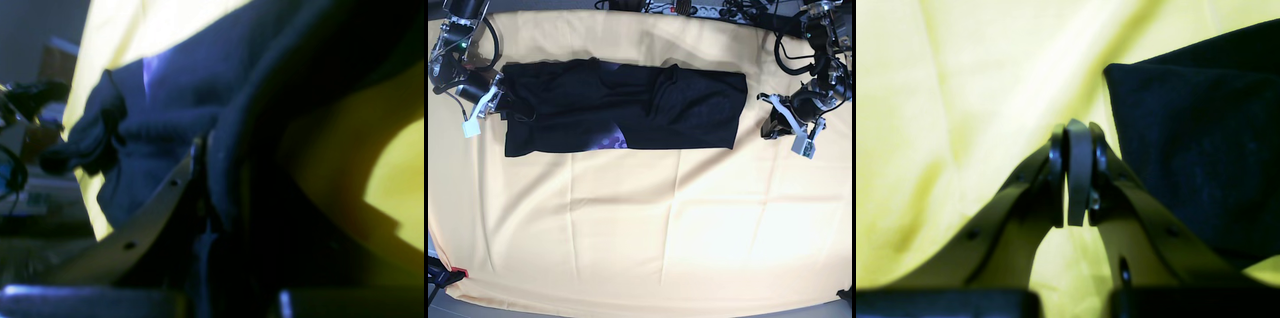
- Which is further into the scene, pixel column 110, row 249 or pixel column 375, row 159?
- Pixel column 375, row 159
- Which is further into the scene, pixel column 235, row 207 or pixel column 338, row 255?
- Pixel column 235, row 207
- Which is further into the scene, pixel column 70, row 301 or pixel column 188, row 183?
- Pixel column 188, row 183
- What depth would a depth sensor at the camera report for pixel column 417, row 121, in centimetres? Round it.
- 8 cm
